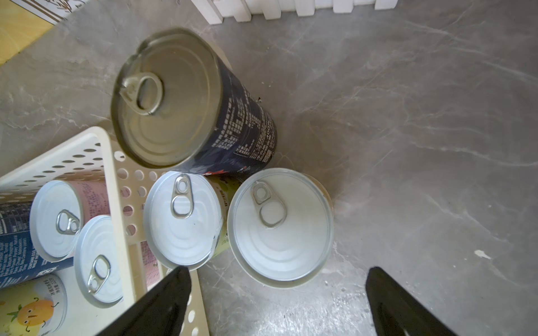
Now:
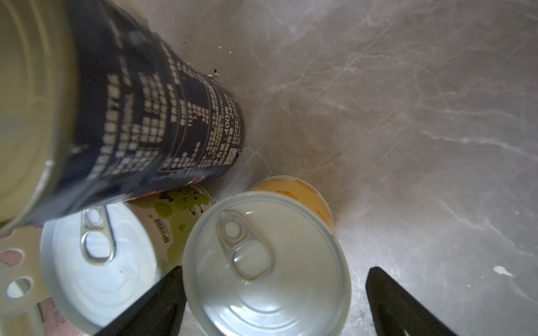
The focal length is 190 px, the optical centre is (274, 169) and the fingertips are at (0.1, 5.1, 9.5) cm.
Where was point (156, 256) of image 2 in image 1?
[220, 214]
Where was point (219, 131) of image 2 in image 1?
[264, 135]
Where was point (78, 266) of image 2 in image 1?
[166, 220]
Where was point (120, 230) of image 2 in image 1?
[198, 195]
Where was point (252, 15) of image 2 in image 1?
[286, 62]
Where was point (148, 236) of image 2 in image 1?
[217, 199]
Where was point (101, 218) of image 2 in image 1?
[186, 187]
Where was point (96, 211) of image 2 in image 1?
[183, 183]
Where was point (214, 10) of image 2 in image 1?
[260, 59]
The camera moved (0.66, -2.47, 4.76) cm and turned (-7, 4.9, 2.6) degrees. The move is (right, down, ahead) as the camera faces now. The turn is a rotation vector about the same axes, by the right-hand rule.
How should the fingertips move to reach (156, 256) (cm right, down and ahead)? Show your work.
Same point in image 1: (220, 214)
Lens distortion: small
Without the rotation = (220, 214) rotated by (7, -4.9, -2.6) degrees = (205, 194)
Parallax in y = 194 − 256 = -62 px
Pixels from centre = 194 − 169 = 25 px
Depth = (focal length × move down − pixels from centre × move ahead) ÷ parallax = (190 × (-2.47) − 25 × 4.76) ÷ (-62) = (-469.3 − 119) ÷ (-62) = -588.3 ÷ (-62) = 9.5 cm
Right of the camera ≈ -5.9 cm
Down from the camera ≈ 4.1 cm
Offset = (right, down, depth) − fingertips = (-5.9, 4.1, 9.5) − (0.1, 5.1, 9.5) = (-6.0, -1.0, 0.0) cm
Between the fingers? no
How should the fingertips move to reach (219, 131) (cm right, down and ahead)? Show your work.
Same point in image 1: (264, 135)
Lens distortion: small
Without the rotation = (264, 135) rotated by (7, -4.9, -2.6) degrees = (245, 111)
Parallax in x = 245 − 219 = 26 px
Pixels from centre = 245 − 274 = -29 px
Depth = (focal length × move right − pixels from centre × move ahead) ÷ parallax = (190 × 0.66 − (-29) × 4.76) ÷ 26 = (125.4 − (-138.04)) ÷ 26 = 263.44 ÷ 26 = 10.1 cm
Right of the camera = (x − centre x) × depth ÷ focal length = (219 − 274) × 10.1 ÷ 190 = -2.9 cm
Down from the camera = (y − centre y) × depth ÷ focal length = (131 − 169) × 10.1 ÷ 190 = -2.0 cm
Offset = (right, down, depth) − fingertips = (-2.9, -2.0, 10.1) − (0.1, 5.1, 9.5) = (-3.0, -7.1, 0.6) cm
Between the fingers? no
